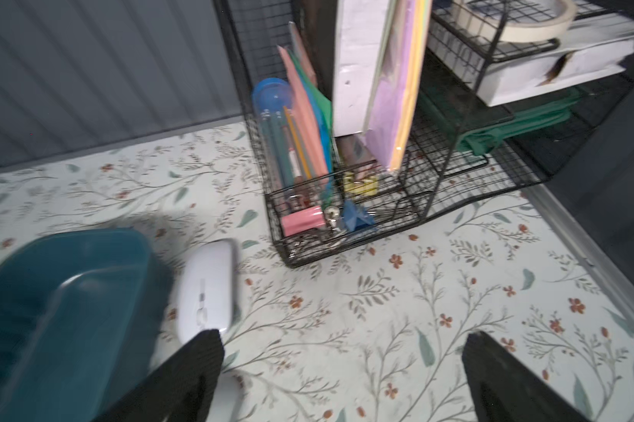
Prompt: Give the along-axis distance from the fingertip plane to the box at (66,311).
Response: 14.9 cm

Prompt: Where is the white mouse left-right relative to the gripper fingers, and how far?
Response: left: 15.9 cm

Prompt: For alignment with the box, what lateral step should the arm take?
Response: left: 32.8 cm

